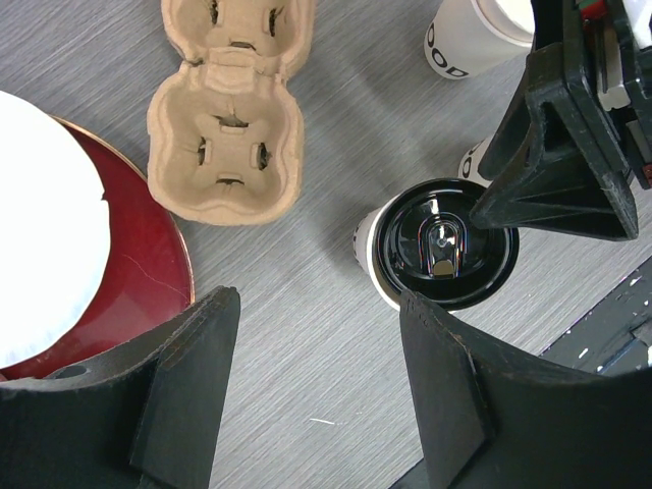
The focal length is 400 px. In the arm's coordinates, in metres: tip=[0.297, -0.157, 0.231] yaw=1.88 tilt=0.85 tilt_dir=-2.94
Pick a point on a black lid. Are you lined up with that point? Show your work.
Black lid: at (433, 254)
Where the gripper would land if it went straight down: (290, 257)
Error right in the picture ≈ 0.092 m
Error up in the picture ≈ 0.008 m
Picture right, in the arm's axes = (cos(yaw), sin(yaw)) = (cos(1.88), sin(1.88)) = (-0.304, 0.953)
Picture up, in the arm's axes = (-sin(yaw), cos(yaw)) = (-0.953, -0.304)
Move = error right × picture right + error up × picture up = 0.092 × (-0.304, 0.953) + 0.008 × (-0.953, -0.304) = (-0.036, 0.085) m
Target = tip + move = (0.297, -0.157) + (-0.036, 0.085) = (0.261, -0.072) m
Length of the move = √((-0.036)² + 0.085²) = 0.092 m
Lined up (within 0.02 m)? 0.092 ≥ 0.02, so no
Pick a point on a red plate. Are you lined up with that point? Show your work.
Red plate: at (146, 289)
Where the gripper would land if it went straight down: (290, 257)
Error right in the picture ≈ -0.124 m
Error up in the picture ≈ -0.027 m
Picture right, in the arm's axes = (cos(yaw), sin(yaw)) = (cos(1.88), sin(1.88)) = (-0.304, 0.953)
Picture up, in the arm's axes = (-sin(yaw), cos(yaw)) = (-0.953, -0.304)
Move = error right × picture right + error up × picture up = -0.124 × (-0.304, 0.953) + (-0.027) × (-0.953, -0.304) = (0.063, -0.110) m
Target = tip + move = (0.297, -0.157) + (0.063, -0.110) = (0.360, -0.267) m
Length of the move = √(0.063² + (-0.110)²) = 0.127 m
Lined up (within 0.02 m)? 0.127 ≥ 0.02, so no
